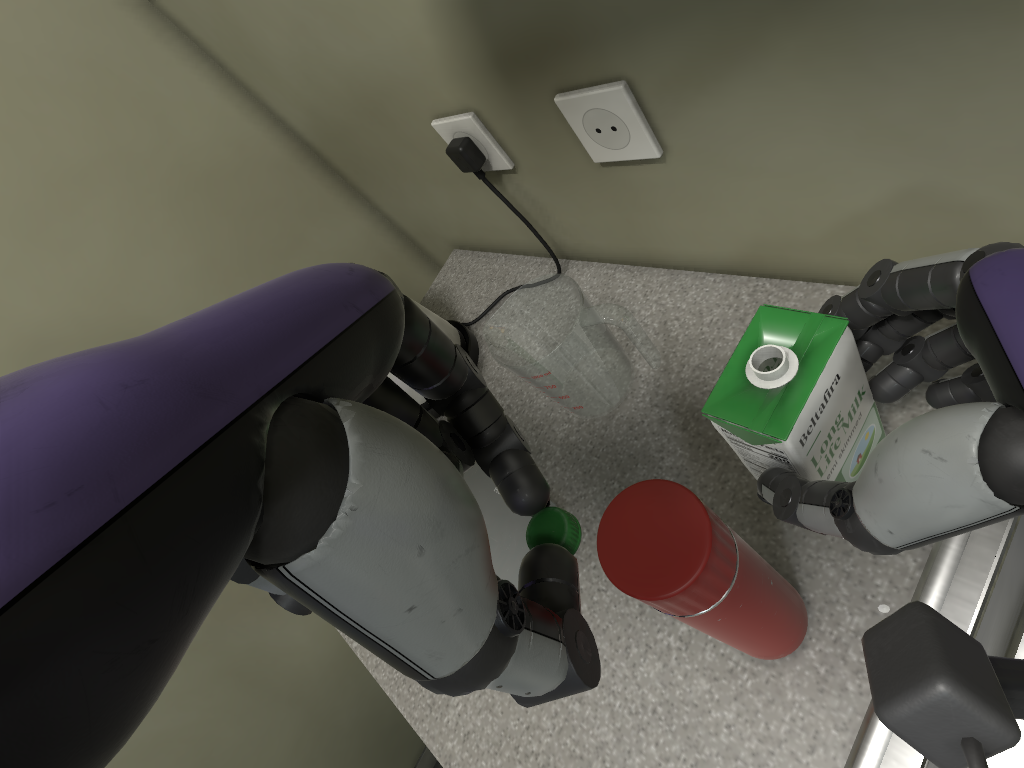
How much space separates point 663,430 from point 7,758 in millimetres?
583

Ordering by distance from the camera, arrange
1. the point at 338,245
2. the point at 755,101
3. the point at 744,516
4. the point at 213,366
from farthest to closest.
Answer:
1. the point at 338,245
2. the point at 744,516
3. the point at 755,101
4. the point at 213,366

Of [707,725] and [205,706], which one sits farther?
[205,706]

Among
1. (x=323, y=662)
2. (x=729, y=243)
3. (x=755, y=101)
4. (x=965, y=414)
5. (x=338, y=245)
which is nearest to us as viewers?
(x=965, y=414)

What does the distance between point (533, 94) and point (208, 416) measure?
21.31 inches

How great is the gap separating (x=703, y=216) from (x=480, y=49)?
27.8cm

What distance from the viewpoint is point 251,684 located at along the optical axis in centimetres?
115.7

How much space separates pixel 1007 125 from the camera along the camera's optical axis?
34.9cm

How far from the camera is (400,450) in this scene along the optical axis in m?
0.135

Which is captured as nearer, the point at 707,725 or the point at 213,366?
the point at 213,366

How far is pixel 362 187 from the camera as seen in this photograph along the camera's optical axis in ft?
3.371

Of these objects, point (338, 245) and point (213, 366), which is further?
point (338, 245)

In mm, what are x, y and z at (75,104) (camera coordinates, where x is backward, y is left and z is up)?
(-777, 608, 389)

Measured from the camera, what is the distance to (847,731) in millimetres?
401

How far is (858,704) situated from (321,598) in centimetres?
44.2

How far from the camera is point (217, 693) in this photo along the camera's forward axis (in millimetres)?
1113

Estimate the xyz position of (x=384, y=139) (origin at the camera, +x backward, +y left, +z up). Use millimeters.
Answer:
(-808, 185, 354)

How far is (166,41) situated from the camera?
32.51 inches

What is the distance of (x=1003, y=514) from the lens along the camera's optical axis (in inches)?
8.86

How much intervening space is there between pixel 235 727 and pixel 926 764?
4.080ft

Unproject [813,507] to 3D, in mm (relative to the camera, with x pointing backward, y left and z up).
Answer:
(-320, -173, -71)

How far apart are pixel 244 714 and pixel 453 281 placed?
996 millimetres

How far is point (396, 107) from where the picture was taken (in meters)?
0.711
